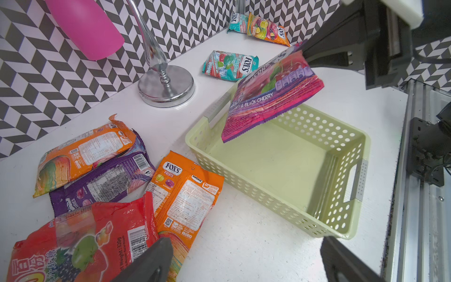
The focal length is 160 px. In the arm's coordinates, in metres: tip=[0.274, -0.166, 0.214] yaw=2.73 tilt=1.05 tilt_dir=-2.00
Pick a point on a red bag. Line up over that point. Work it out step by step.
Red bag: at (98, 232)
Where the gripper would land: (234, 253)
Gap right in the image ≈ -0.192 m
Gap up in the image ≈ 0.022 m
Image right, in the arm's axes = (cos(yaw), sin(yaw)) = (cos(2.73), sin(2.73)) = (-0.916, 0.400)
Image up, in the arm's axes = (-sin(yaw), cos(yaw)) = (-0.400, -0.916)
Move = gap right × image right + gap up × image up = -0.192 × (-0.916, 0.400) + 0.022 × (-0.400, -0.916) = (0.167, -0.097) m
Target = tip + move = (0.274, -0.166) + (0.167, -0.097) = (0.441, -0.263) m
Length of the move = √(0.167² + (-0.097)²) = 0.193 m
Lined up before moving (within 0.02 m)? 0.193 ≥ 0.02, so no
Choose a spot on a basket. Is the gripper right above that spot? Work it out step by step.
Basket: at (268, 195)
Where the gripper would land: (234, 253)
Gap right in the image ≈ 0.053 m
Gap up in the image ≈ 0.069 m
Image right, in the arm's axes = (cos(yaw), sin(yaw)) = (cos(2.73), sin(2.73)) = (-0.916, 0.400)
Image up, in the arm's axes = (-sin(yaw), cos(yaw)) = (-0.400, -0.916)
Move = gap right × image right + gap up × image up = 0.053 × (-0.916, 0.400) + 0.069 × (-0.400, -0.916) = (-0.076, -0.042) m
Target = tip + move = (0.274, -0.166) + (-0.076, -0.042) = (0.198, -0.208) m
Length of the move = √((-0.076)² + (-0.042)²) = 0.087 m
Lined up (within 0.02 m)? 0.087 ≥ 0.02, so no
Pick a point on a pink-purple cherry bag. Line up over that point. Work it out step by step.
Pink-purple cherry bag: at (271, 92)
Where the gripper would land: (234, 253)
Gap right in the image ≈ 0.045 m
Gap up in the image ≈ 0.157 m
Image right, in the arm's axes = (cos(yaw), sin(yaw)) = (cos(2.73), sin(2.73)) = (-0.916, 0.400)
Image up, in the arm's axes = (-sin(yaw), cos(yaw)) = (-0.400, -0.916)
Move = gap right × image right + gap up × image up = 0.045 × (-0.916, 0.400) + 0.157 × (-0.400, -0.916) = (-0.104, -0.126) m
Target = tip + move = (0.274, -0.166) + (-0.104, -0.126) = (0.170, -0.292) m
Length of the move = √((-0.104)² + (-0.126)²) = 0.163 m
Lined up before moving (within 0.02 m)? 0.163 ≥ 0.02, so no
